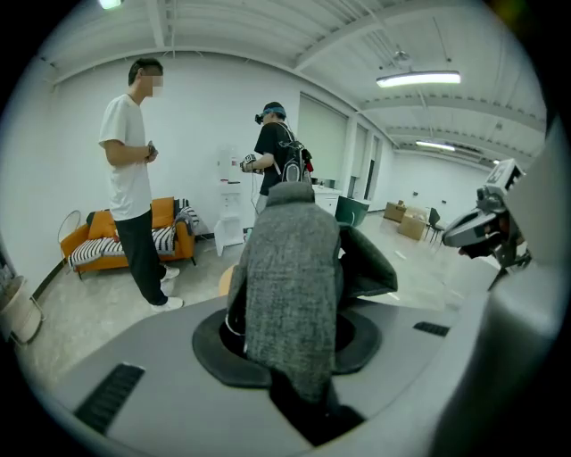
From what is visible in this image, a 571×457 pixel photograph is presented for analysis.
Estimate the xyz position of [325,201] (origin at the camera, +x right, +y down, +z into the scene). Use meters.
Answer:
(0.642, -0.400, 2.091)

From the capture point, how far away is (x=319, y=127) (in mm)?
2143

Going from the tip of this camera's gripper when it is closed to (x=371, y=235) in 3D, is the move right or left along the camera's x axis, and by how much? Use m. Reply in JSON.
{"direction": "right", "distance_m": 1.670}

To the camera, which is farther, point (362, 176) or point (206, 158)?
point (362, 176)

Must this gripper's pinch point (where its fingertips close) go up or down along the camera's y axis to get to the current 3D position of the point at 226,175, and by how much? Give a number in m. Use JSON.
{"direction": "up", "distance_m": 0.641}

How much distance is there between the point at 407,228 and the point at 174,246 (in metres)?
4.087

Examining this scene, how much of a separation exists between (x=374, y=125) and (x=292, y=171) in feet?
12.538

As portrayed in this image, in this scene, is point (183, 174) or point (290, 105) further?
point (290, 105)

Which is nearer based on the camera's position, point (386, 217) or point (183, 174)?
point (183, 174)

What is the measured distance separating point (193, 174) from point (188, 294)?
1327 millimetres

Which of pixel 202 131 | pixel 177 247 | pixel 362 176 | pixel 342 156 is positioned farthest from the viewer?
pixel 362 176

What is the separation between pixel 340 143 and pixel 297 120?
127.9 centimetres

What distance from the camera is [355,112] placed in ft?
7.541

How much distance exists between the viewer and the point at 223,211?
1.500 metres

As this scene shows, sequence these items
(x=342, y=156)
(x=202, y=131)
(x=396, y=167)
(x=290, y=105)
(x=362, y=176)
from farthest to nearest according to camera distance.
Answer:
(x=396, y=167)
(x=362, y=176)
(x=342, y=156)
(x=290, y=105)
(x=202, y=131)

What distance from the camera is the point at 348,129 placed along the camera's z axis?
2.494 metres

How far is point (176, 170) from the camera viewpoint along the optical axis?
4.139 ft

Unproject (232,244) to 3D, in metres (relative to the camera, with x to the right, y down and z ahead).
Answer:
(-0.697, 0.238, 1.707)

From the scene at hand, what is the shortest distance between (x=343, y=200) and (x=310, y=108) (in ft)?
5.824

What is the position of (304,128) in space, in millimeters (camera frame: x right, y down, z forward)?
(335, -1670, 2007)

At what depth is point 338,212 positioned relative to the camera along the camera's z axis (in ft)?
8.350

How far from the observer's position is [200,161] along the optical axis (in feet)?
4.506

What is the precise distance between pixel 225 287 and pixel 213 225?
4.569 ft

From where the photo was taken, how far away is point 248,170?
1017mm

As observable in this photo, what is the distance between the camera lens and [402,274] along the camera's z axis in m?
1.321

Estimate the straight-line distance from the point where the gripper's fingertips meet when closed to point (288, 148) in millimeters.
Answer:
970

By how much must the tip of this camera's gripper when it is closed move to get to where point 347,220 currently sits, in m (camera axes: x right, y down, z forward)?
(1.194, -0.172, 2.349)
